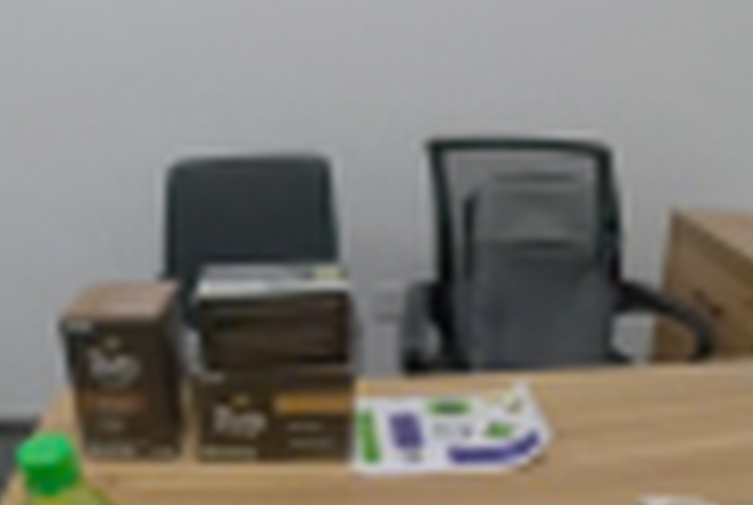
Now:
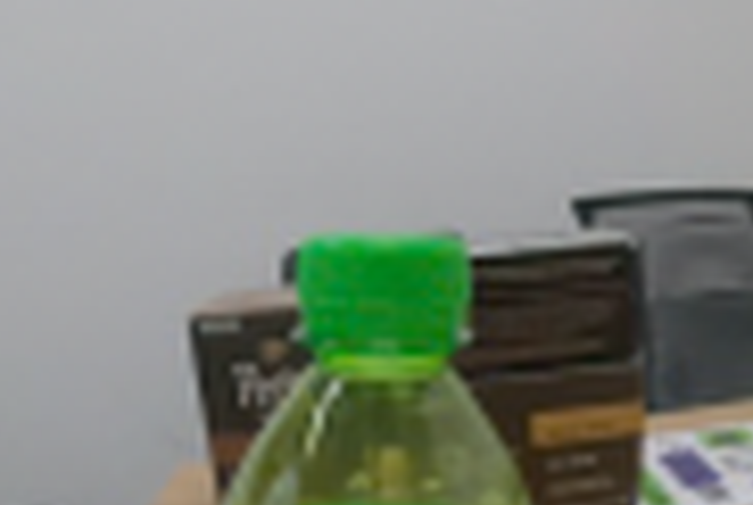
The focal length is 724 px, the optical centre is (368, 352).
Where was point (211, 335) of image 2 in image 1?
[72, 331]
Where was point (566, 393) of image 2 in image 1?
[300, 383]
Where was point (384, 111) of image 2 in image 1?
[274, 37]
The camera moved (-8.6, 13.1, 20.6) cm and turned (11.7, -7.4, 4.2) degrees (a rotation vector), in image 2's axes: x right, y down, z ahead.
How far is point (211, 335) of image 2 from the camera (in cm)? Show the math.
Match in image 1: (72, 331)
Lens distortion: too large to triangulate
Depth by eye ≈ 41.2 cm
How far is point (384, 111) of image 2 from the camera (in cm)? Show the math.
Match in image 1: (274, 37)
Lens distortion: too large to triangulate
Depth by eye ≈ 154.0 cm
